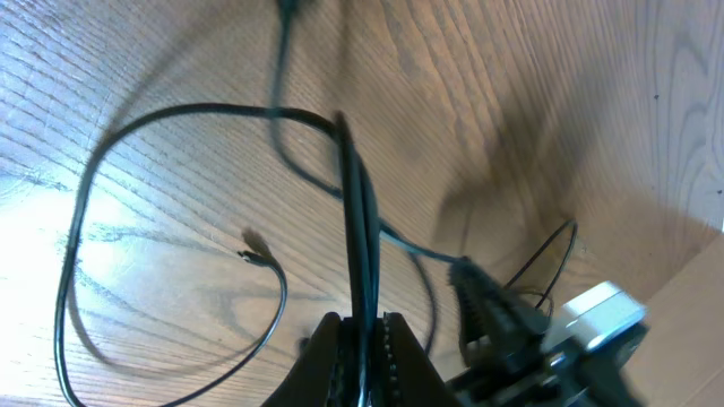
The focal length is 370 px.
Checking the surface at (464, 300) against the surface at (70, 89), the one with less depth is the surface at (70, 89).
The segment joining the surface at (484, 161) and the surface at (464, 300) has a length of 131 millimeters.
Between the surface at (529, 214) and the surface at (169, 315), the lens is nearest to the surface at (169, 315).
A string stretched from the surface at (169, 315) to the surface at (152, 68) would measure 179 millimeters.
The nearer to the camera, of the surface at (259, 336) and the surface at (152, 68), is the surface at (152, 68).
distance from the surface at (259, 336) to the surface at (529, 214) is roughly 319 millimeters
